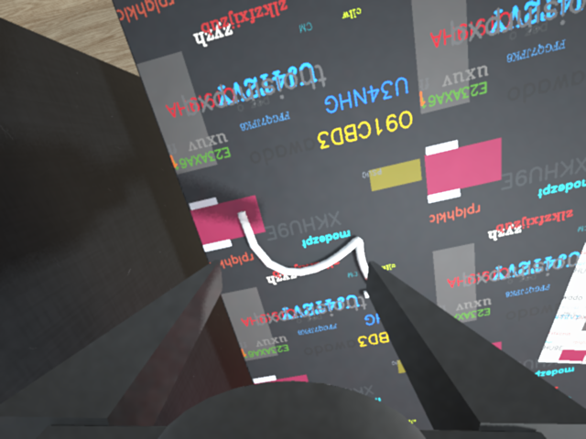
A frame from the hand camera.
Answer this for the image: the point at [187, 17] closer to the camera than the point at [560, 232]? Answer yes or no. Yes
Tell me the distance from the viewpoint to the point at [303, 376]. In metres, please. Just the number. 0.260
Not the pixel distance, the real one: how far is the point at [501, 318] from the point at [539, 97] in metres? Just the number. 0.190
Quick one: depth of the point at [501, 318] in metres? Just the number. 0.235
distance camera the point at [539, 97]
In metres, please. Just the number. 0.181
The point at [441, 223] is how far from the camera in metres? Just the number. 0.209
